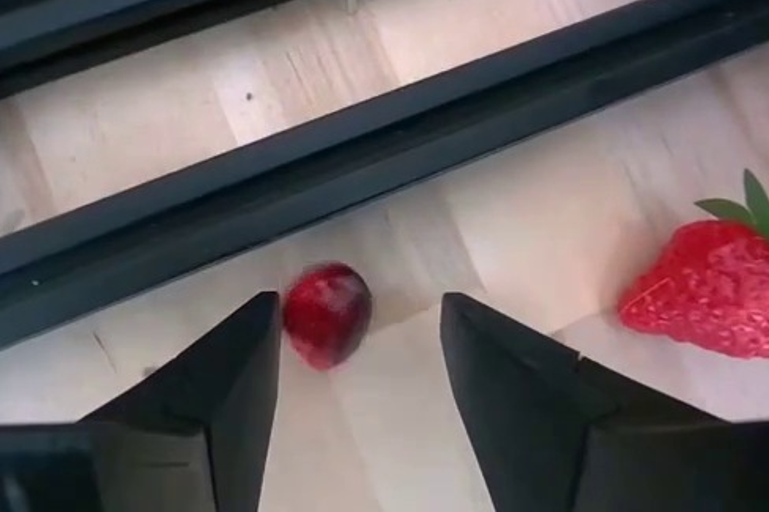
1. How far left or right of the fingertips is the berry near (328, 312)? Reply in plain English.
My estimate is 1.0 centimetres to the left.
